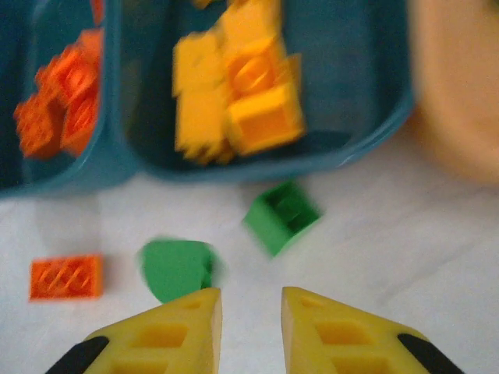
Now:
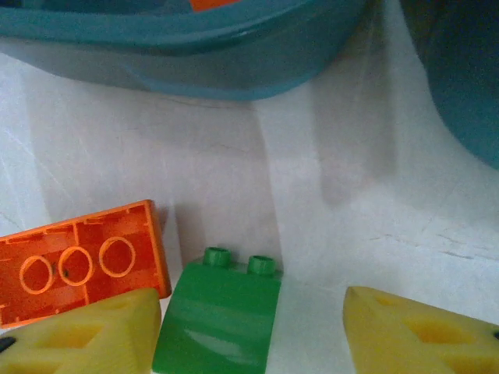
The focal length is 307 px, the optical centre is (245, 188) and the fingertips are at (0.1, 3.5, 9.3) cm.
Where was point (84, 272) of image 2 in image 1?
[68, 279]
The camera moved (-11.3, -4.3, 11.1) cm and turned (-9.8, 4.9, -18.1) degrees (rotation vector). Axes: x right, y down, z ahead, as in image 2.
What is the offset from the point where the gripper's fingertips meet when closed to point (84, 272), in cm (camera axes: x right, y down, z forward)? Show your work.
In image 1: (68, 279)
Lens distortion: small
Without the rotation = (68, 279) rotated by (9.8, -4.9, 18.1) degrees = (23, 164)
Parallax in y = 164 − 272 = -108 px
Pixels from centre = 164 − 188 = -24 px
Depth = (focal length × move down − pixels from centre × move ahead) ÷ parallax = (307 × (-4.3) − (-24) × 11.1) ÷ (-108) = (-1320.1 − (-266.4)) ÷ (-108) = -1053.7 ÷ (-108) = 9.8 cm
Right of the camera = (x − centre x) × depth ÷ focal length = (84 − 245) × 9.8 ÷ 307 = -5.1 cm
Down from the camera = (y − centre y) × depth ÷ focal length = (272 − 188) × 9.8 ÷ 307 = 2.7 cm
Offset = (right, down, depth) − fingertips = (-5.1, 2.7, 9.8) − (0.1, 3.5, 9.3) = (-5.2, -0.8, 0.5) cm
Between the fingers? no
